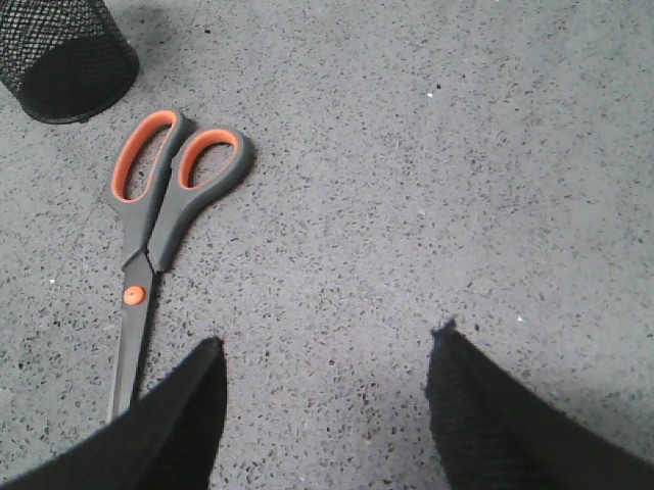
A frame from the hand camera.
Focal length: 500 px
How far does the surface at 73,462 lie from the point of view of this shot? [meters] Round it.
0.07 m

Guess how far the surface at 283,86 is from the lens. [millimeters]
323 mm

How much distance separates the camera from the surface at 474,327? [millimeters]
228 mm

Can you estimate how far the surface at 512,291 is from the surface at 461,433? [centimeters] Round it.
15 cm

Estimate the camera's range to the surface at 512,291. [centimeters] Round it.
23 cm

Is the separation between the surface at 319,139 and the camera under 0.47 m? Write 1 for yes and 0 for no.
1

